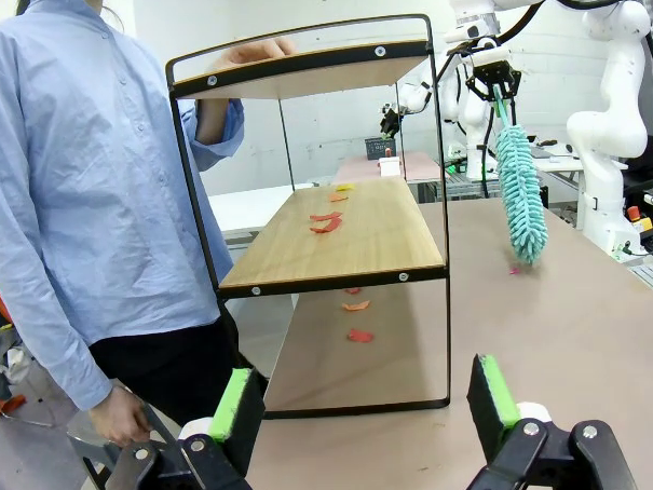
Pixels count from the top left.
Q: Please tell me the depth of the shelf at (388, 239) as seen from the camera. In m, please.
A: 0.392m
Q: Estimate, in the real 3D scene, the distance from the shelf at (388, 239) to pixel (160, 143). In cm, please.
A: 37.3cm
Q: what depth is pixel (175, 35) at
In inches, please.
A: 81.5in
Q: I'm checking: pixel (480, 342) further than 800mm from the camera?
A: No
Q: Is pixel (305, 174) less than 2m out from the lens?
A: No
